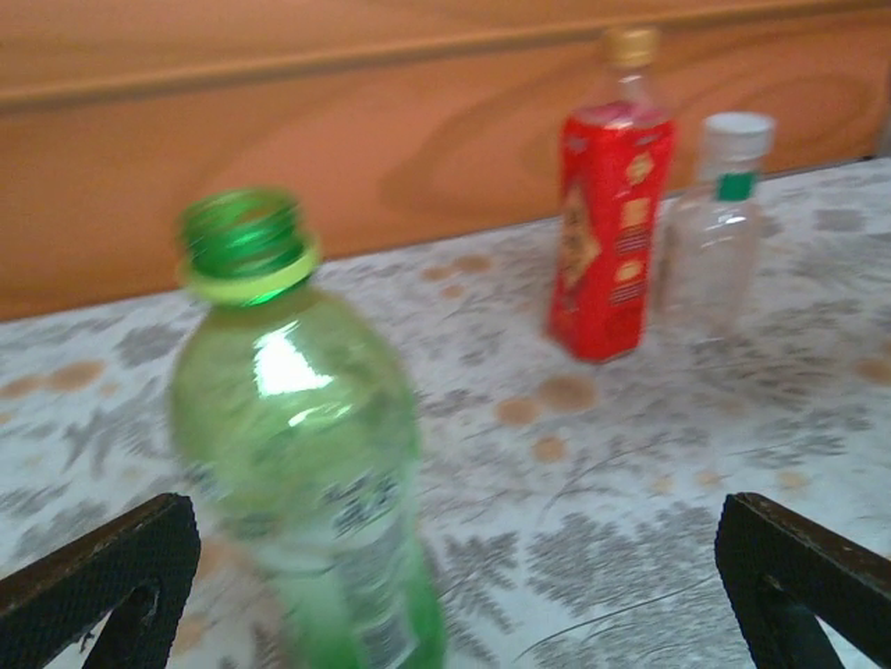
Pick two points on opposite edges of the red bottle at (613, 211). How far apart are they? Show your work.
True size ≈ 21.4 cm
Endpoints: (604, 361), (625, 30)
Apparent size = √((625 - 604)² + (361 - 30)²) = 332 px
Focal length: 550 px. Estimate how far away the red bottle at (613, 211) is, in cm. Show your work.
Depth = focal length × true size / apparent size = 550 × 21.4 / 332 = 35.5 cm
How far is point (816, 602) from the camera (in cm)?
7.0
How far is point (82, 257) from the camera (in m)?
0.54
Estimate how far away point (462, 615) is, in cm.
26.2
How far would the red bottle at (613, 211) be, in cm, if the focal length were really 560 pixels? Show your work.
Depth = focal length × true size / apparent size = 560 × 21.4 / 332 = 36.1 cm
